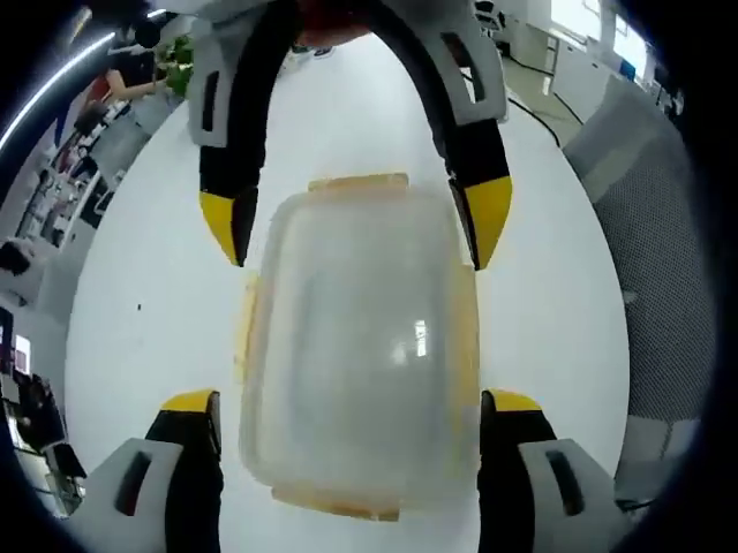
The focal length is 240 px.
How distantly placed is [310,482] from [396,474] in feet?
0.196

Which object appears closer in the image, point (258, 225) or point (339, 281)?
point (339, 281)

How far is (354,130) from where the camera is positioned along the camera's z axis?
27.0 cm

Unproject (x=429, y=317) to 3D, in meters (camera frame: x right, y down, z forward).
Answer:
(0.048, 0.028, 0.172)

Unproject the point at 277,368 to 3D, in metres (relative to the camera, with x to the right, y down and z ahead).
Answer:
(-0.068, 0.071, 0.178)

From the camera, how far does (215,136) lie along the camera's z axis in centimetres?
7.5

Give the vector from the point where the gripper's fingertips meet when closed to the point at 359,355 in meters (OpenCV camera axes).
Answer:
(0.000, 0.003, 0.044)

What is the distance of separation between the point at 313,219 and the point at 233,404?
0.611 feet

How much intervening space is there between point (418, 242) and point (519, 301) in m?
0.097

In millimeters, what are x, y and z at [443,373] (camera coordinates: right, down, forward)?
(55, 65, 153)

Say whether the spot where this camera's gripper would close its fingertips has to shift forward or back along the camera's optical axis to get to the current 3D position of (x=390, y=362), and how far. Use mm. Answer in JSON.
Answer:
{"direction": "forward", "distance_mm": 40}

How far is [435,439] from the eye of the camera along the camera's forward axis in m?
0.125

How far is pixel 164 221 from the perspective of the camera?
296 mm

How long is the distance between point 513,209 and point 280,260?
223 millimetres

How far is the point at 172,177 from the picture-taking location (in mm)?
352

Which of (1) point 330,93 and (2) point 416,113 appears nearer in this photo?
(2) point 416,113

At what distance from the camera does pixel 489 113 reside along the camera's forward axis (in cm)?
6.4

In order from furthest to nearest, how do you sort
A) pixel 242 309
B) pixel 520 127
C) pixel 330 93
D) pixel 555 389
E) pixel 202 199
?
pixel 330 93
pixel 520 127
pixel 242 309
pixel 555 389
pixel 202 199

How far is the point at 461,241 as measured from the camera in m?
0.191

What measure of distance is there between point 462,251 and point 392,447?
0.508 ft

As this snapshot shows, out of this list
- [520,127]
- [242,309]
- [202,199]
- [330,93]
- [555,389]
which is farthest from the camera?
[330,93]

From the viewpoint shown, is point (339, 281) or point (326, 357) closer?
point (326, 357)

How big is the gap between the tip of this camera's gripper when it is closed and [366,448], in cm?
5.7

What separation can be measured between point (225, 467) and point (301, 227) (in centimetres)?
24.4

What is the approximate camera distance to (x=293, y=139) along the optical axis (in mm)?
287

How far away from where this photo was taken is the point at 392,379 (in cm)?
14.7

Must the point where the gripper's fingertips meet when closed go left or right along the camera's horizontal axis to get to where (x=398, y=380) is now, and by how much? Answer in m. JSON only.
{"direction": "right", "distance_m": 0.025}
